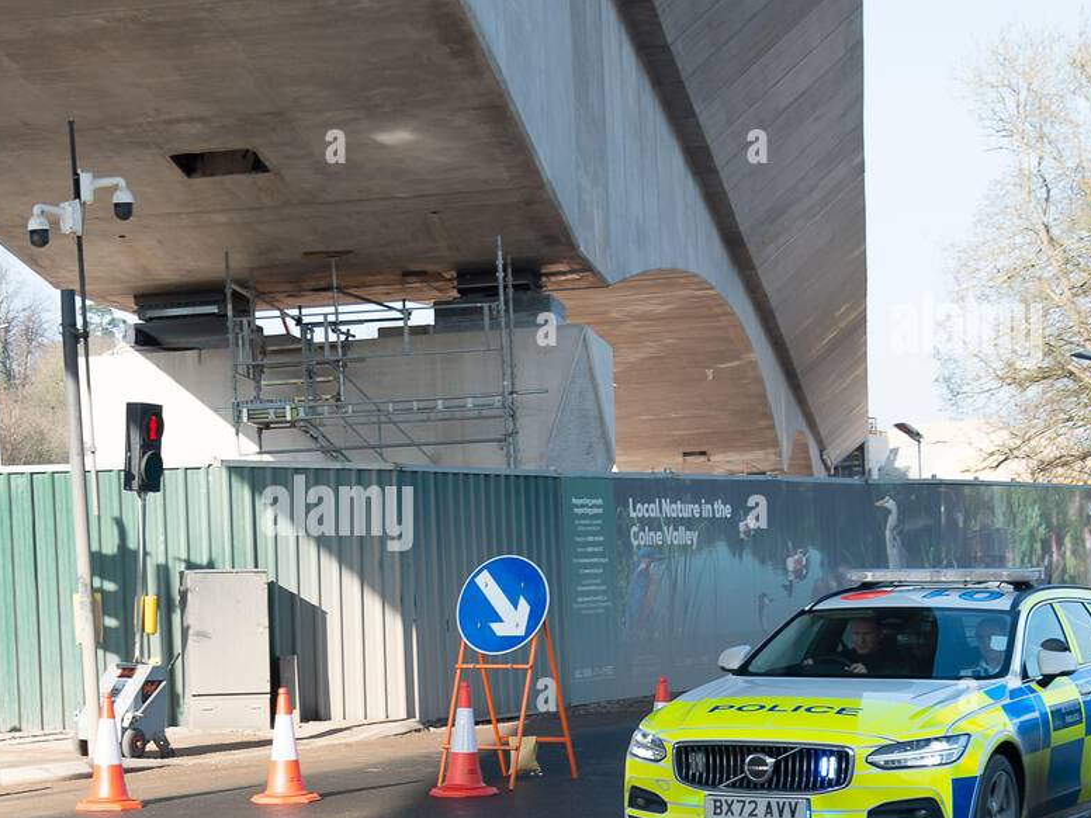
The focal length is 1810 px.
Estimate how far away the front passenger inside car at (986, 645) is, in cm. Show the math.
Edge pixels: (989, 613), (989, 677)
Physical size ≈ 35.3 cm
Size in pixels = 677 − 613 = 64 px
Distance = focal length × physical size / size in pixels = 1810 × 35.3 / 64 = 998.3 cm
